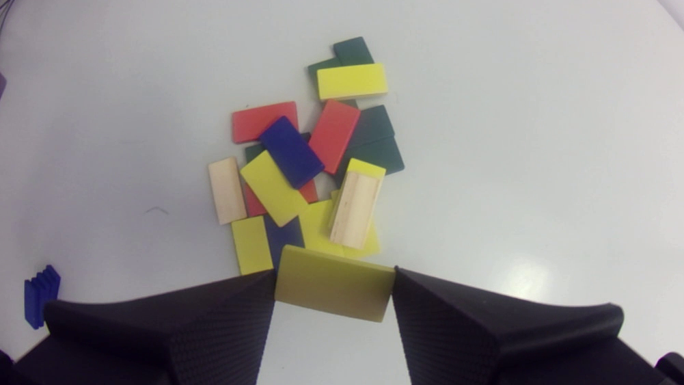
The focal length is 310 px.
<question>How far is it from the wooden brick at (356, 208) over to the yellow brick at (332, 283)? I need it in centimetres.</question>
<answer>5.0</answer>
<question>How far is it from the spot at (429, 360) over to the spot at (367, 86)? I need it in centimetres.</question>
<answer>15.2</answer>
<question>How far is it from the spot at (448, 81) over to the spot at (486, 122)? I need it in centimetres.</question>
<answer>3.8</answer>
